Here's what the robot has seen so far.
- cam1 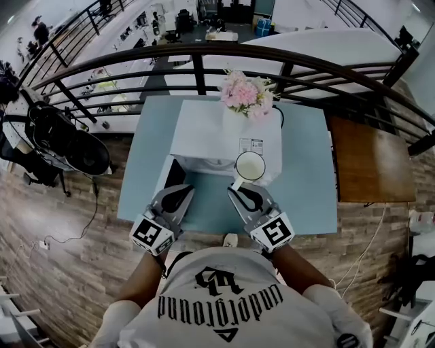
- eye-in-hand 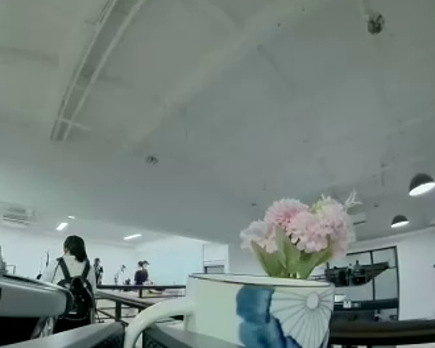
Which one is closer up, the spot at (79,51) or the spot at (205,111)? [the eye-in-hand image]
the spot at (79,51)
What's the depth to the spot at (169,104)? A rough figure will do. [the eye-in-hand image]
10ft
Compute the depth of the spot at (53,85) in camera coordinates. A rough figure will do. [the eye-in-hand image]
6ft
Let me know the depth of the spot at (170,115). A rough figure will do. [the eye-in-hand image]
10ft
